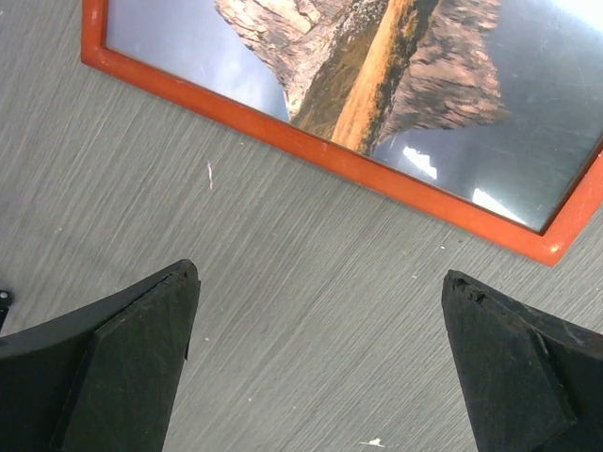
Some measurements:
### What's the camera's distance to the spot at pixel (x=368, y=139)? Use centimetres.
33 cm

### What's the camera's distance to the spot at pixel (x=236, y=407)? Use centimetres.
41 cm

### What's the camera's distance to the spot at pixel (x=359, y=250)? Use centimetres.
35 cm

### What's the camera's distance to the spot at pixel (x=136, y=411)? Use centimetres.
10 cm

